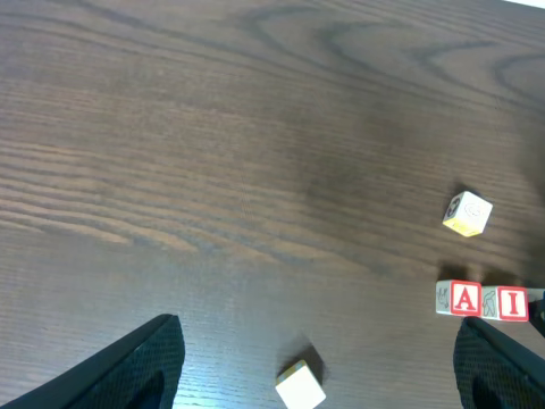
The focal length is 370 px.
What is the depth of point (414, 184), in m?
0.380
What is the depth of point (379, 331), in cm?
34.0
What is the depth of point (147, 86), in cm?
36.8
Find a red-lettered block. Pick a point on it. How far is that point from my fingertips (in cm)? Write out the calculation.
Where the fingertips would meet: at (312, 335), depth ≈ 9.5 cm
Red-lettered block: at (458, 301), depth ≈ 32.5 cm
Ahead = object depth − fingertip depth = 32.5 − 9.5 = 23.0 cm
Right of the fingertips ≈ 12.6 cm
Down from the fingertips ≈ 5.2 cm
Total distance = √(ahead² + right² + down²) = √(23.0² + 12.6² + 5.2²) = 26.7 cm
